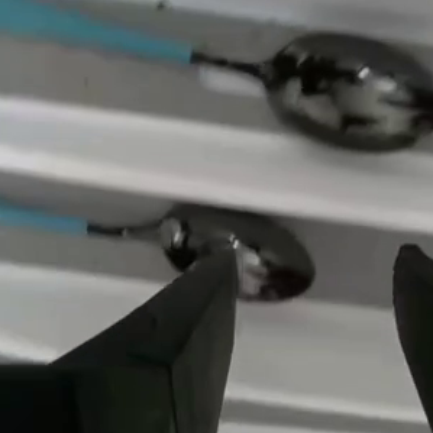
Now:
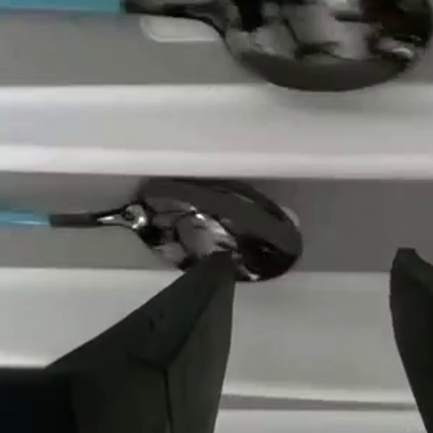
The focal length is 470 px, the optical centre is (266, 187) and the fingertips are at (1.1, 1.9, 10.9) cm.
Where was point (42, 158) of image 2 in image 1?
[89, 170]
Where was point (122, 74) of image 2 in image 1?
[175, 112]
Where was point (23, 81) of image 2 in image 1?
[85, 104]
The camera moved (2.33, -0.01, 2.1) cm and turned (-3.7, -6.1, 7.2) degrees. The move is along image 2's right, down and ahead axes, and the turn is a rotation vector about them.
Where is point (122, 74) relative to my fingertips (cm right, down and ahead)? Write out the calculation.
Match in image 1: (175, 112)
Lens distortion: small
Without the rotation = (175, 112) rotated by (3.7, 6.1, -7.2) degrees = (215, 91)
Parallax in x = 215 − 122 = 93 px
Pixels from centre = 215 − 266 = -51 px
Depth = (focal length × move right − pixels from centre × move ahead) / parallax = (470 × 2.33 − (-51) × 2.1) / 93 = (1095.1 − (-107.1)) / 93 = 1202.2 / 93 = 12.9 cm
Right of the camera = (x − centre x) × depth / focal length = (122 − 266) × 12.9 / 470 = -4.0 cm
Down from the camera = (y − centre y) × depth / focal length = (74 − 187) × 12.9 / 470 = -3.1 cm
Offset = (right, down, depth) − fingertips = (-4.0, -3.1, 12.9) − (1.1, 1.9, 10.9) = (-5.1, -5.0, 2.0) cm
If I closed now, would that point be between the fingertips? no
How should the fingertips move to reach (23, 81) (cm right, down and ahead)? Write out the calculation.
Match in image 1: (85, 104)
Lens distortion: small
Without the rotation = (85, 104) rotated by (3.7, 6.1, -7.2) degrees = (128, 96)
Parallax in x = 128 − 23 = 105 px
Pixels from centre = 128 − 266 = -138 px
Depth = (focal length × move right − pixels from centre × move ahead) / parallax = (470 × 2.33 − (-138) × 2.1) / 105 = (1095.1 − (-289.8)) / 105 = 1384.9 / 105 = 13.2 cm
Right of the camera = (x − centre x) × depth / focal length = (23 − 266) × 13.2 / 470 = -6.8 cm
Down from the camera = (y − centre y) × depth / focal length = (81 − 187) × 13.2 / 470 = -3.0 cm
Offset = (right, down, depth) − fingertips = (-6.8, -3.0, 13.2) − (1.1, 1.9, 10.9) = (-7.9, -4.9, 2.3) cm
If I closed now, would that point be between the fingertips? no
